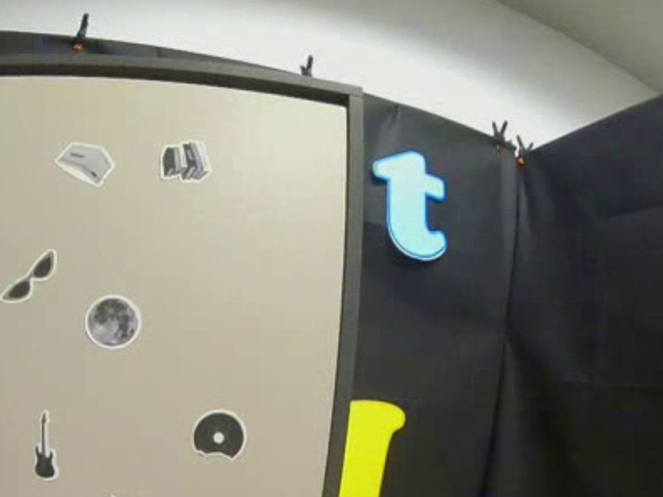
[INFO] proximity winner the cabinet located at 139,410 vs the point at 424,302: cabinet located at 139,410
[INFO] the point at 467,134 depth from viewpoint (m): 1.36
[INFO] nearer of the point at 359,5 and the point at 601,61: point at 359,5
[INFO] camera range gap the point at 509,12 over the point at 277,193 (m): 1.23
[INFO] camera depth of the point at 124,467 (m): 0.38
